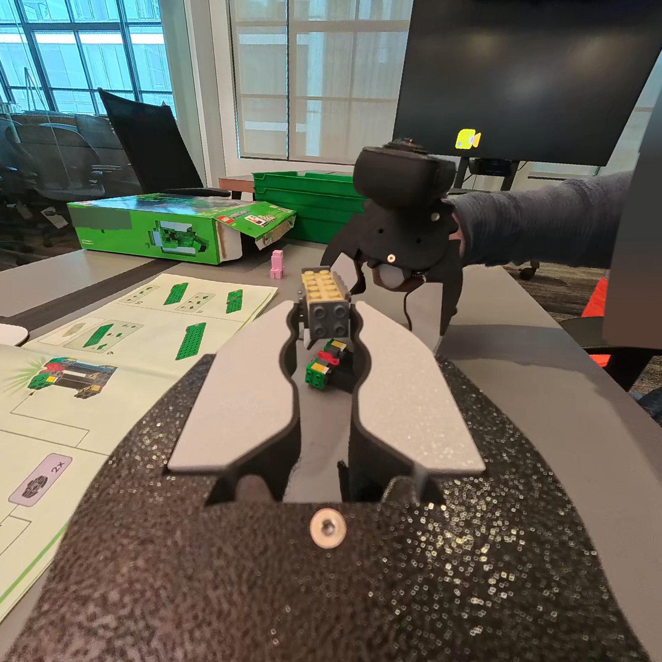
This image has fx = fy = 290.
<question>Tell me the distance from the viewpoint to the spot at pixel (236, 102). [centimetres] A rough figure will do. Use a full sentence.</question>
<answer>The distance from the camera to the spot at pixel (236, 102) is 372 centimetres.</answer>
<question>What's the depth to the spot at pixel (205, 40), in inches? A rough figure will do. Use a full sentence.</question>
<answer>Seen from the camera, the spot at pixel (205, 40) lies at a depth of 130 inches.</answer>
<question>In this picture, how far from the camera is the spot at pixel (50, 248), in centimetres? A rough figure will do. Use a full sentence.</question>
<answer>From where the picture was taken, the spot at pixel (50, 248) is about 245 centimetres away.</answer>
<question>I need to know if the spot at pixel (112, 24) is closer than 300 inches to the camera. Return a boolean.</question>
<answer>true</answer>
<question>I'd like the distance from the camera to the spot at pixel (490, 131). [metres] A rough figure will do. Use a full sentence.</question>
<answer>The distance between the lens and the spot at pixel (490, 131) is 2.33 metres.</answer>
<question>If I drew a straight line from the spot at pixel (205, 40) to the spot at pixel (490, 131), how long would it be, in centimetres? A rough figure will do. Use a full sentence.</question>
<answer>In the real scene, the spot at pixel (205, 40) and the spot at pixel (490, 131) are separated by 343 centimetres, point to point.</answer>
